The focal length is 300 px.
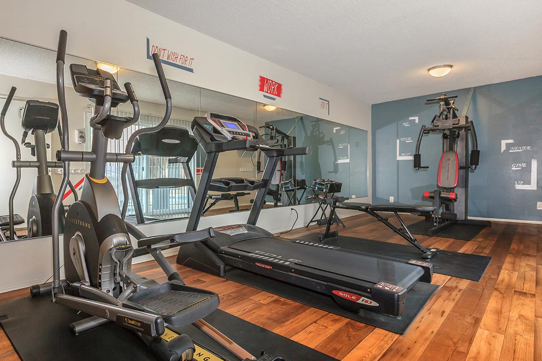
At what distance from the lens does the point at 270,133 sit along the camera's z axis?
4464 millimetres

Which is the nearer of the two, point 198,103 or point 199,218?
point 199,218

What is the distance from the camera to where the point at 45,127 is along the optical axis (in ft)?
7.61

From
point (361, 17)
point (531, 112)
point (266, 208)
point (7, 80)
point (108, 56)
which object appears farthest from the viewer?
point (531, 112)

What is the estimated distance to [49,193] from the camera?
2324 millimetres

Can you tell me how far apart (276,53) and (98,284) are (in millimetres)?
3474

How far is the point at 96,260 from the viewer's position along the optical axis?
1.63 metres

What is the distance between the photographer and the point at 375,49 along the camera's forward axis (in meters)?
4.00

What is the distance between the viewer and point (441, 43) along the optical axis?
3808 millimetres

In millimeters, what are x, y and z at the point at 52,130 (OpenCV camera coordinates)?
(-1704, -390, 2358)

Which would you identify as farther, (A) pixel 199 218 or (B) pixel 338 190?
(B) pixel 338 190

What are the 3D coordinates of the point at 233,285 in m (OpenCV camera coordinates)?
(-0.29, 0.81, 2.31)

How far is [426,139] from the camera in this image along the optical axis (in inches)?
244

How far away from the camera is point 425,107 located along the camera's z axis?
6.24 meters

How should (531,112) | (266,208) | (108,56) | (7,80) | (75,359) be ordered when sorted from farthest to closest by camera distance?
(531,112) → (266,208) → (108,56) → (7,80) → (75,359)

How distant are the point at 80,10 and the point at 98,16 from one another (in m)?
0.14

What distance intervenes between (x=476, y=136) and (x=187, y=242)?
19.6 ft

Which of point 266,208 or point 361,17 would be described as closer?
point 361,17

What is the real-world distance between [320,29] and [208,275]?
288cm

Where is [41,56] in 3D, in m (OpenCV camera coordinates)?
(-1.75, -0.95, 2.31)

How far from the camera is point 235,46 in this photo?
12.6 ft

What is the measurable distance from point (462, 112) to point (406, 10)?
3669 millimetres

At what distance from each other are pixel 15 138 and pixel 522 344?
3.38m
